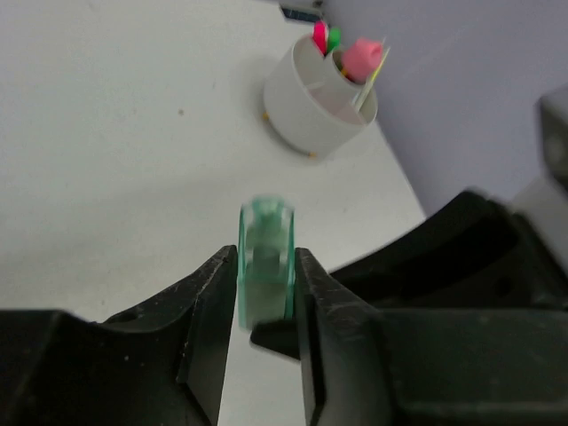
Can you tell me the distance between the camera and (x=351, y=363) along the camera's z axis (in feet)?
0.156

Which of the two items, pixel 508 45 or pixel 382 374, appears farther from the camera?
pixel 508 45

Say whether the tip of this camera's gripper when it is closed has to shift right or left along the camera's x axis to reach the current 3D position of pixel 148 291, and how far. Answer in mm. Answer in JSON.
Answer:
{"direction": "left", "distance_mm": 118}

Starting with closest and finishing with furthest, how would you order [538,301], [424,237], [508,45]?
[538,301]
[424,237]
[508,45]

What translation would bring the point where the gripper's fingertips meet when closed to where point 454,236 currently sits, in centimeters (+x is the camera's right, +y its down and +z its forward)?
(8.2, -0.8, 0.1)

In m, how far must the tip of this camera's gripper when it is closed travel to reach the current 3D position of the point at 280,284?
0.014

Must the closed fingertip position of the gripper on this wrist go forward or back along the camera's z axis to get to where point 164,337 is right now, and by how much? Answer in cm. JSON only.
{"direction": "back", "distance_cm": 9.0}

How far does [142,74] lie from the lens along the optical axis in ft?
1.363

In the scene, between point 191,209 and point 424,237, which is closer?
point 424,237

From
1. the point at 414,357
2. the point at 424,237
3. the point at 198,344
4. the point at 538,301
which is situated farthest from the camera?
the point at 424,237

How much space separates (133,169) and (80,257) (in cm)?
10.6

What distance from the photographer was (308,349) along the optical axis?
0.085 m

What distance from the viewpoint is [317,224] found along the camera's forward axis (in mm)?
482

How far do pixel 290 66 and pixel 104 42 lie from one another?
0.221m

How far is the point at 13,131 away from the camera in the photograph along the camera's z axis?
0.317 meters

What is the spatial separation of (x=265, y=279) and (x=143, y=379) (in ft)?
0.310

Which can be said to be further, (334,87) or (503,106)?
(503,106)

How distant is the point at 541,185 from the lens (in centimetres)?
14.9

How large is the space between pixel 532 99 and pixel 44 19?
0.661m

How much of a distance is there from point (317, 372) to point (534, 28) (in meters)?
0.651

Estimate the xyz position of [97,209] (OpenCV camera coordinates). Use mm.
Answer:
(-173, -7, 333)

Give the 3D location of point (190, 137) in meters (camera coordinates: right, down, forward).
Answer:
(-0.105, -0.096, 0.421)

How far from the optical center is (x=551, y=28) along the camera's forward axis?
0.493 m

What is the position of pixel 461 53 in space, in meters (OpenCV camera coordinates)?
(0.310, -0.275, 0.582)

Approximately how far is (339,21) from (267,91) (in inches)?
15.17

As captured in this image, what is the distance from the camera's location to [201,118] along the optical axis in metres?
0.440

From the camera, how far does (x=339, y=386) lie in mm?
57
